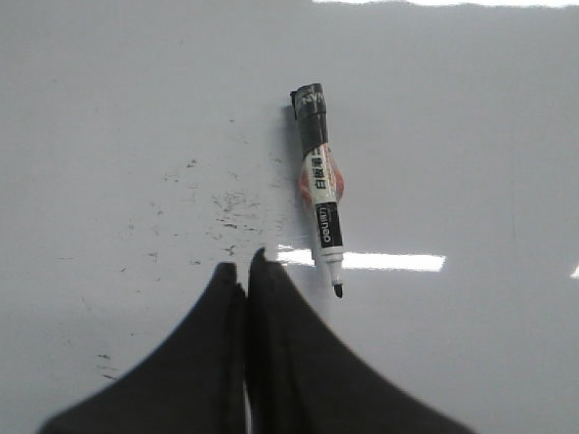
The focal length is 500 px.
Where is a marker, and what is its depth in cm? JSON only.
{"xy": [320, 181], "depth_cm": 31.7}
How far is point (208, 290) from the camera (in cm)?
11.1
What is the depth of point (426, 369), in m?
0.322
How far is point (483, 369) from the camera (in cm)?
32.2
